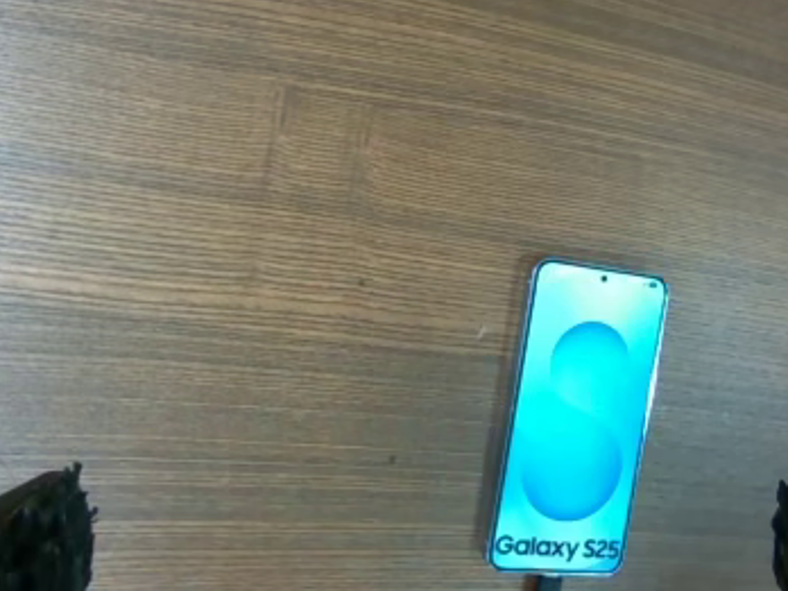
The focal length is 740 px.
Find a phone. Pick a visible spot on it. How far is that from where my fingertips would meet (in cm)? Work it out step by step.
Where the fingertips would meet: at (440, 518), depth: about 9.5 cm
Phone: at (594, 304), depth: about 34.2 cm
Ahead = object depth - fingertip depth = 34.2 - 9.5 = 24.7 cm
Right of the fingertips: about 6.9 cm
Down from the fingertips: about -1.2 cm
Total distance = sqrt(ahead^2 + right^2 + down^2) = sqrt(24.7^2 + 6.9^2 + (-1.2)^2) = 25.7 cm
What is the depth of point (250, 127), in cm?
30.3
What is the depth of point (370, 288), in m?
0.321
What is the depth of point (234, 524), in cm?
30.9
